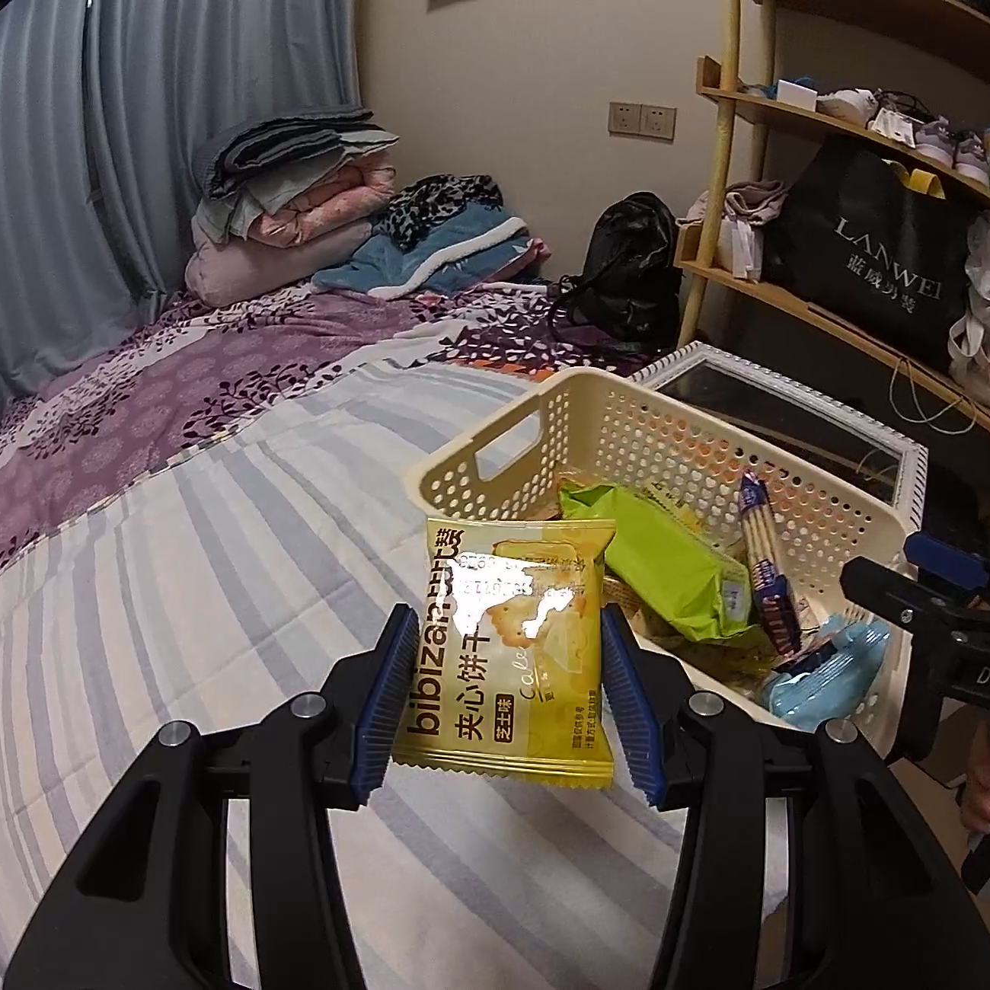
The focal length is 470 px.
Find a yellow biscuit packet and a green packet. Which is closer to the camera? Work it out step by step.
Yellow biscuit packet: at (506, 678), depth ≈ 10.5 cm
Green packet: at (692, 586), depth ≈ 21.3 cm
Compare the depths: 10.5 < 21.3
Closer to the camera: yellow biscuit packet
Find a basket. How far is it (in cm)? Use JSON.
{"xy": [599, 424], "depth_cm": 36.8}
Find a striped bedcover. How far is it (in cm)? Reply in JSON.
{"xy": [210, 596], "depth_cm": 31.9}
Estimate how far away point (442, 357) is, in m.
0.809
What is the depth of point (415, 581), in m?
0.329
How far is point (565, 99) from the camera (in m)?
0.843
